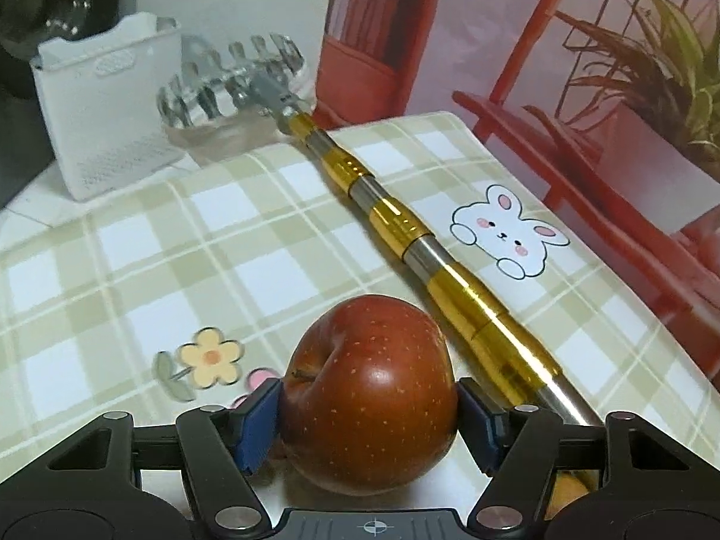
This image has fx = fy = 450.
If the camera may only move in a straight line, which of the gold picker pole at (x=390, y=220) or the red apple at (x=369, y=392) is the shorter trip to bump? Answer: the red apple
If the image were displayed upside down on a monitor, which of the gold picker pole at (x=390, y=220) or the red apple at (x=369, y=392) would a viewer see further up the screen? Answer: the red apple
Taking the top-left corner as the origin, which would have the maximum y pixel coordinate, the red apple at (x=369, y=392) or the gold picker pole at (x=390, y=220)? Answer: the red apple
